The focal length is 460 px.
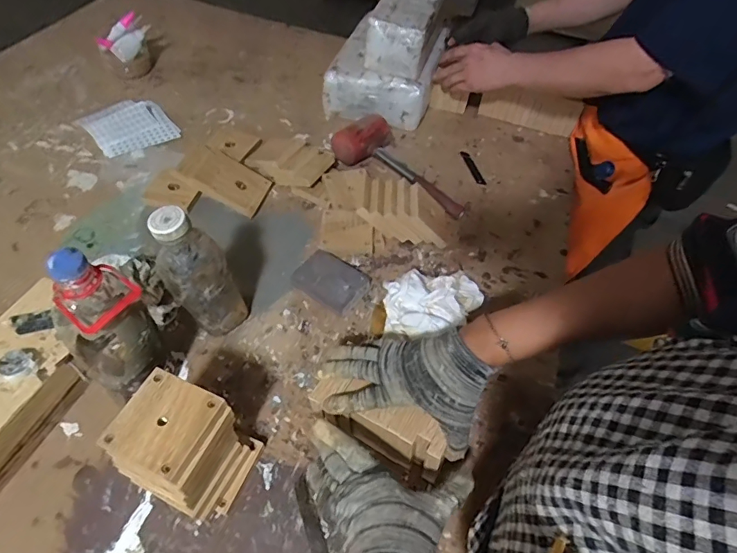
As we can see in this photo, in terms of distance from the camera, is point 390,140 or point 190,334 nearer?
point 190,334

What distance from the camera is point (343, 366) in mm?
511

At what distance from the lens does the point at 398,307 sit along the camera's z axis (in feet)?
2.053

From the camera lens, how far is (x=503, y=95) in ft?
3.272

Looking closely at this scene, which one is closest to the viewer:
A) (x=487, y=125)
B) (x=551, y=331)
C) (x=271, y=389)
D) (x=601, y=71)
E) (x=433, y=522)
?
(x=433, y=522)

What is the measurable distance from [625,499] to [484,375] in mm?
286

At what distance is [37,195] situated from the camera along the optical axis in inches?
30.25

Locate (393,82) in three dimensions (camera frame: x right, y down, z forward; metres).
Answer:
(0.051, -0.392, 0.920)

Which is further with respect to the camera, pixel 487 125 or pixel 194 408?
pixel 487 125

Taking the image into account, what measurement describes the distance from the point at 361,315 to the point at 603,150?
0.663 m

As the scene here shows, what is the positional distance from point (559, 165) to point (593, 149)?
106mm

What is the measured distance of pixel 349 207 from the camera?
0.782 metres

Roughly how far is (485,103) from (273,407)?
2.670ft

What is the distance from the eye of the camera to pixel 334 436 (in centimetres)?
45.8

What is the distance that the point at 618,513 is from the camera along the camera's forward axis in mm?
181

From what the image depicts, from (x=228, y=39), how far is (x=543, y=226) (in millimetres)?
917

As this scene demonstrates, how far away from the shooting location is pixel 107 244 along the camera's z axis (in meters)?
0.726

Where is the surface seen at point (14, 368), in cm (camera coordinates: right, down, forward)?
(-38.9, 10.1, 50.1)

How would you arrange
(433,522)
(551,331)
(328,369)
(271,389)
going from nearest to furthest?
(433,522) → (551,331) → (328,369) → (271,389)

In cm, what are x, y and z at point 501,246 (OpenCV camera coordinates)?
(22.6, -5.1, 77.4)

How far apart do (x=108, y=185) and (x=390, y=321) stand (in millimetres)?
567

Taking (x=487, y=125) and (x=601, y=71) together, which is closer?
(x=601, y=71)

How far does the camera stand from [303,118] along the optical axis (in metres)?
0.975
